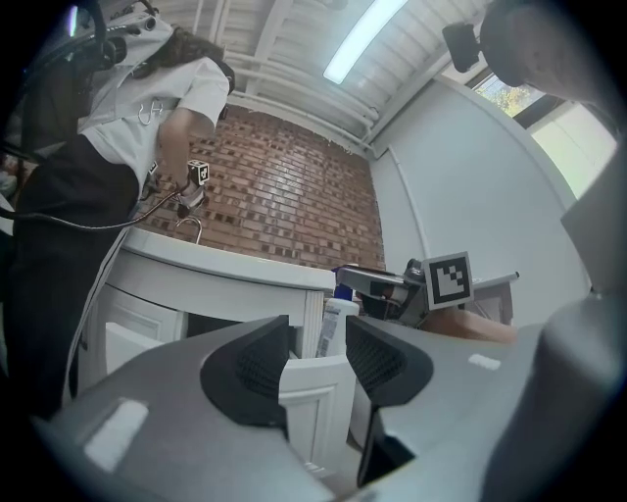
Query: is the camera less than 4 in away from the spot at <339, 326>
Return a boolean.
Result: false
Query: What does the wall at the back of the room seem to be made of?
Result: It seems to be made of reddish-brown bricks.
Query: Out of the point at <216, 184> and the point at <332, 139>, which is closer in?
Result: the point at <216, 184>
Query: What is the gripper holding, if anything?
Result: Nothing, its jaws are open.
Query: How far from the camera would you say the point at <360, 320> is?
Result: 3.3 in
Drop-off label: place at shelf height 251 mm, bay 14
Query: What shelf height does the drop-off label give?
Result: 251 mm
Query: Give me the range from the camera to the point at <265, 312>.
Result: 12.6 in
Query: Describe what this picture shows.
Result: A wide-angle view past an open gripper shows a person in a white shirt and dark trousers beside a white cabinet, with another hand-held device carrying a black-and-white square marker on the right.
